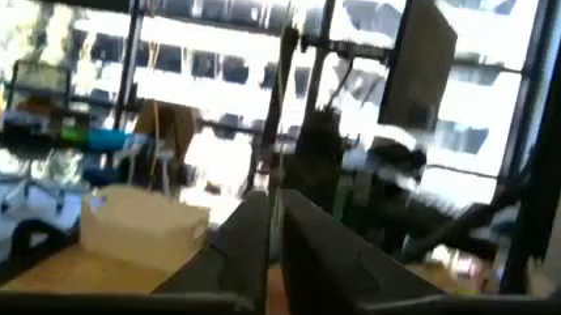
What's the z-distance of the office chair at (29, 140) from the camera (meters)? A rough figure will do.
Answer: 2.0
What's the z-distance of the spot at (18, 38) from the camera (meters)? A rough figure will do.
Answer: 3.2
What's the z-distance of the spot at (35, 133) from the camera (meters)? A rough figure will do.
Answer: 2.0
What's the z-distance of the spot at (32, 76) from the camera (meters)? A rough figure will do.
Answer: 3.2
What's the z-distance of the spot at (487, 218) from the camera (meters)? A rough figure will do.
Answer: 0.8
What's the z-distance of the spot at (408, 221) from the camera (meters)? A rough figure will do.
Answer: 1.2
Determine whether the spot at (313, 299) is located at a distance greater than 0.036 m from the camera.
Answer: Yes.
What is the distance between the camera and the spot at (474, 120) (meters)? A rough figure will do.
Answer: 3.5
